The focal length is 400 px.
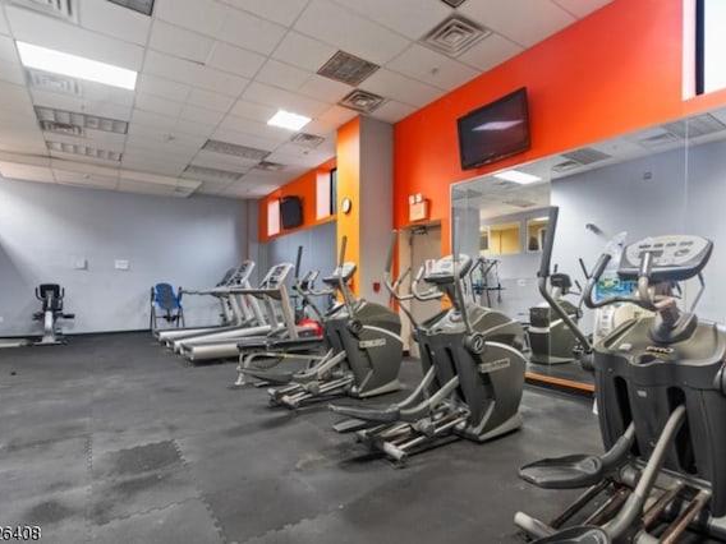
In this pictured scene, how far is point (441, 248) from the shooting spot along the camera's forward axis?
5.91 meters

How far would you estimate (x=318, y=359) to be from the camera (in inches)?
189

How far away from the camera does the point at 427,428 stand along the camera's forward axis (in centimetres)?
281

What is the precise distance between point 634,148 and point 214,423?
474 centimetres

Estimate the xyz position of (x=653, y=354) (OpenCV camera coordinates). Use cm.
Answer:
(133, 38, 180)

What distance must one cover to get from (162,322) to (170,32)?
833 cm

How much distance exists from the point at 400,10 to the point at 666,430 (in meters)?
4.07

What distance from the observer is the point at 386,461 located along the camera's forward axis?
104 inches

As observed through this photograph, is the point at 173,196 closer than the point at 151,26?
No

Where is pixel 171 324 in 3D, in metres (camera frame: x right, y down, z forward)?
(-5.04, 1.41, 10.92)

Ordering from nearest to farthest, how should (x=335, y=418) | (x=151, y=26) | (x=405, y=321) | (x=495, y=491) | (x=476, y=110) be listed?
(x=495, y=491) → (x=335, y=418) → (x=151, y=26) → (x=476, y=110) → (x=405, y=321)

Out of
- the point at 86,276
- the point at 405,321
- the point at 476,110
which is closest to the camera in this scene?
the point at 476,110

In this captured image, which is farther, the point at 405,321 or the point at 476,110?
the point at 405,321

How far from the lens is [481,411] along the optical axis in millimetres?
2928

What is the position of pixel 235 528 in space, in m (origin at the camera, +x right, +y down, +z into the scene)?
(-0.60, 1.22, 1.95)

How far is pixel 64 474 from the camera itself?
259 cm

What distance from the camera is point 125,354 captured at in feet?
23.9

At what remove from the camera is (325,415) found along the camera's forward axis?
12.0ft

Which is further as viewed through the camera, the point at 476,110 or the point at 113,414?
the point at 476,110

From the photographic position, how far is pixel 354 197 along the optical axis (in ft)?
21.3

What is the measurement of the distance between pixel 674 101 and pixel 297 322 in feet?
21.6

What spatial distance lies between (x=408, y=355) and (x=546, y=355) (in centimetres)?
226

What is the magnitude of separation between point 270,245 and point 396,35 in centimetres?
815
